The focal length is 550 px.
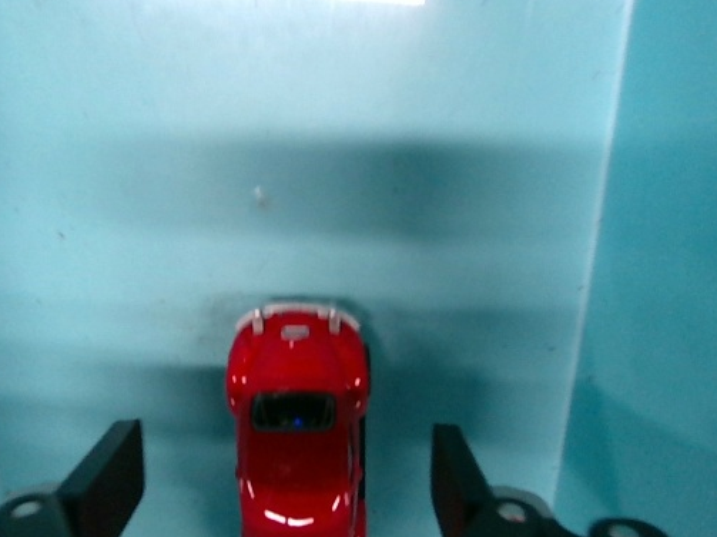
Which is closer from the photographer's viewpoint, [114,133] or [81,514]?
[81,514]

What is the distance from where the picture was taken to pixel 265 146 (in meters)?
0.174

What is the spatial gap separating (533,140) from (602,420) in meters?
0.093

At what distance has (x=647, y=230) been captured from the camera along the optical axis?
0.522 feet

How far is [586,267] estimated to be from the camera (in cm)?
18.8

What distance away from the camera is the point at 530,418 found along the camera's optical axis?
0.207m

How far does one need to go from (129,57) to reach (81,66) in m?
0.015

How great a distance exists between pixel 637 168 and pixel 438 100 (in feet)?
0.201

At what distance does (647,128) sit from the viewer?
158 millimetres

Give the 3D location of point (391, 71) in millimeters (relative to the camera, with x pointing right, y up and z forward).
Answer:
(10, 61, 168)

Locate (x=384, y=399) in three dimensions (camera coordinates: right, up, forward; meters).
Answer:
(0.009, -0.048, 0.204)

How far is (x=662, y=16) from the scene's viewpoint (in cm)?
15.1

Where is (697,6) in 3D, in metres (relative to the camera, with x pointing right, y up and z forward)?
(0.085, 0.066, 0.138)

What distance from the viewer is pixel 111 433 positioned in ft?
0.458

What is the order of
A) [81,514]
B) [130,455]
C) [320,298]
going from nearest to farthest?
1. [81,514]
2. [130,455]
3. [320,298]

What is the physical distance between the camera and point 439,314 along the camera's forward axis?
19.4cm

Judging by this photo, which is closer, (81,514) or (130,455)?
(81,514)

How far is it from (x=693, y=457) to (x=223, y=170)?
15.3 cm

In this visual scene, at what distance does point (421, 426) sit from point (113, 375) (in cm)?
11.5

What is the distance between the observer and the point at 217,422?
0.206 m

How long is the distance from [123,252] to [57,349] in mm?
47

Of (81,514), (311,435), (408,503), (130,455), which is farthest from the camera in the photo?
(408,503)

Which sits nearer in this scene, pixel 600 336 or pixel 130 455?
pixel 130 455
